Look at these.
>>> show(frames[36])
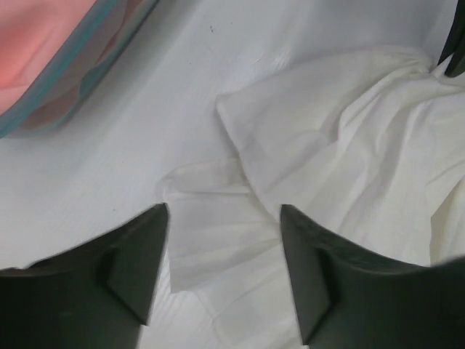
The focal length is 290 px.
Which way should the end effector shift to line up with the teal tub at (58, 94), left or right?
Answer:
left
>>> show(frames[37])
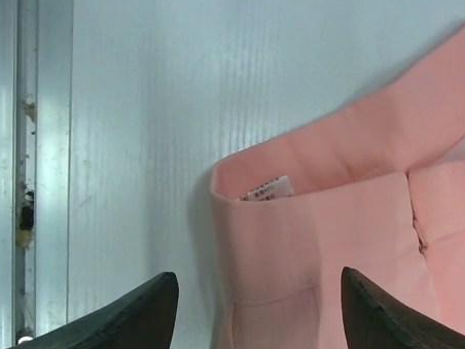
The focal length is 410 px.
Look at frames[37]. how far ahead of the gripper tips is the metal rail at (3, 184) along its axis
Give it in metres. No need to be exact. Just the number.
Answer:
0.05
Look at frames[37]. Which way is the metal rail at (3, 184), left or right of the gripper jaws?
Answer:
left
